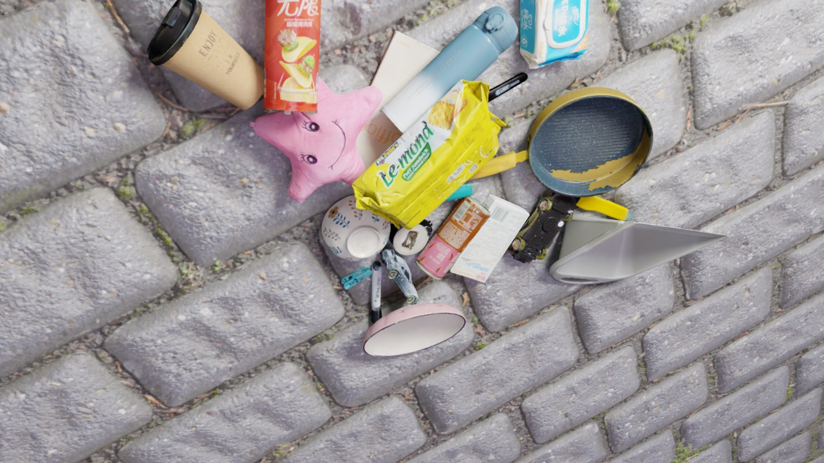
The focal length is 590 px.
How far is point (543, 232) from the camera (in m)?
1.06
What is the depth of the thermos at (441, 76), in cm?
84.2
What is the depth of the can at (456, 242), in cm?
100.8
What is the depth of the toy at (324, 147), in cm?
83.6
